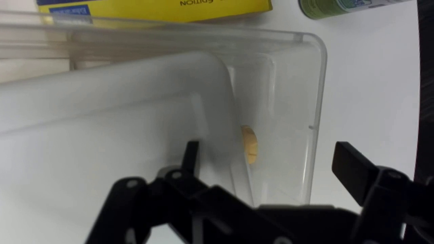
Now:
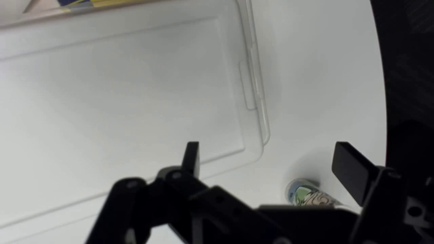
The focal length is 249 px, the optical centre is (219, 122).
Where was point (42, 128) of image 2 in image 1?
out of view
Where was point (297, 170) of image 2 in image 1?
out of view
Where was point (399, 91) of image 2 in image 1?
hidden
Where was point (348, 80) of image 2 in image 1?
hidden
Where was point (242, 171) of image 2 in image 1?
out of view
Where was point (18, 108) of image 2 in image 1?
out of view
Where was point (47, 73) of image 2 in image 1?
out of view
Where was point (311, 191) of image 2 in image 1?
out of view
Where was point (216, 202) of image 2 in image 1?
on the gripper
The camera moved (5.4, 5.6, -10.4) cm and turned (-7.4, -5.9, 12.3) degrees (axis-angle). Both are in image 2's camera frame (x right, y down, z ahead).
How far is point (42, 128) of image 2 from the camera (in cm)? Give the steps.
In image 1: out of view, so can't triangulate
Estimated depth ≈ 23.7 cm
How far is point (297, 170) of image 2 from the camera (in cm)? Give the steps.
In image 1: out of view, so can't triangulate
Estimated depth ≈ 50.5 cm
